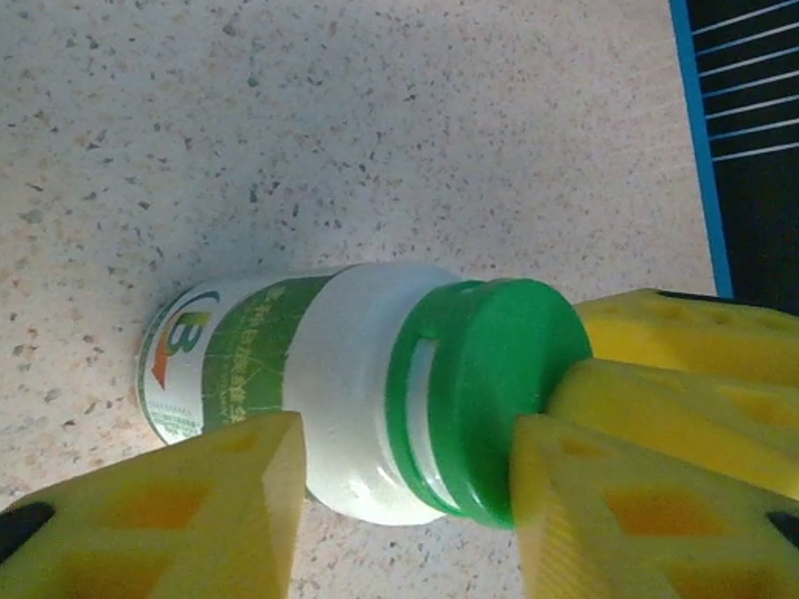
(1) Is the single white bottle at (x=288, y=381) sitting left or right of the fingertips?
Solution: Pretty sure it's left.
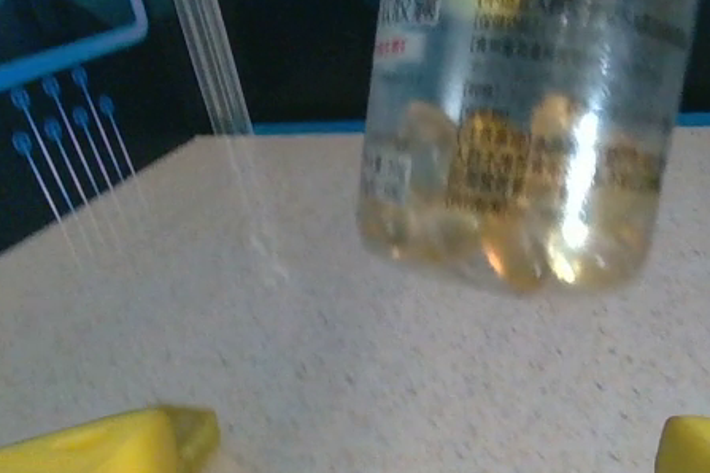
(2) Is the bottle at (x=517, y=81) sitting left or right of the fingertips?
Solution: Pretty sure it's right.
